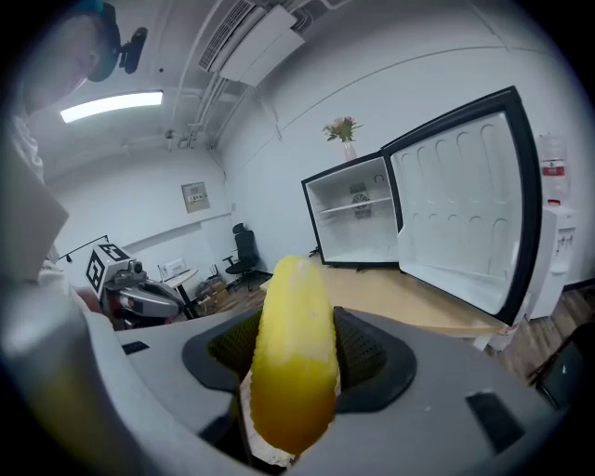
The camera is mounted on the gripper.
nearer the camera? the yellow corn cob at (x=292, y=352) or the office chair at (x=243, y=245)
yellow corn cob
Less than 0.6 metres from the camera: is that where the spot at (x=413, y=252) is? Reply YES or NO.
YES.
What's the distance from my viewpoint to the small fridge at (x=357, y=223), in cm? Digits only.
77.6
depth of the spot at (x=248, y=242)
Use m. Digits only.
2.627
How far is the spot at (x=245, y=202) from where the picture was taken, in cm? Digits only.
242.8
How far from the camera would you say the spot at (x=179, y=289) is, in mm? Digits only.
1446
